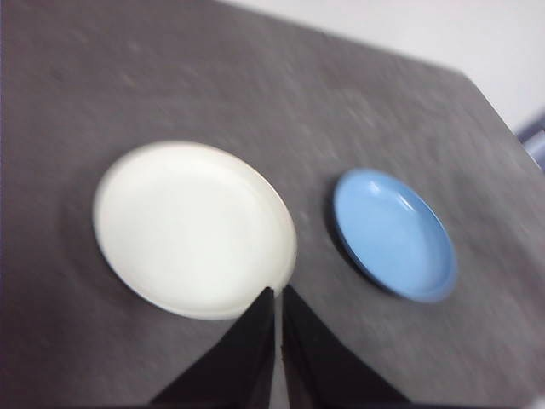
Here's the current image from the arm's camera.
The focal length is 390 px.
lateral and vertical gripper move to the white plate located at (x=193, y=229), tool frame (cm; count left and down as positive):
(+9.0, +9.5)
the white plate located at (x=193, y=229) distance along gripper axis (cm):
26.6
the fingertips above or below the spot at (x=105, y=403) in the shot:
above
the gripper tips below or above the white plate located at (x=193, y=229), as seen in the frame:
below
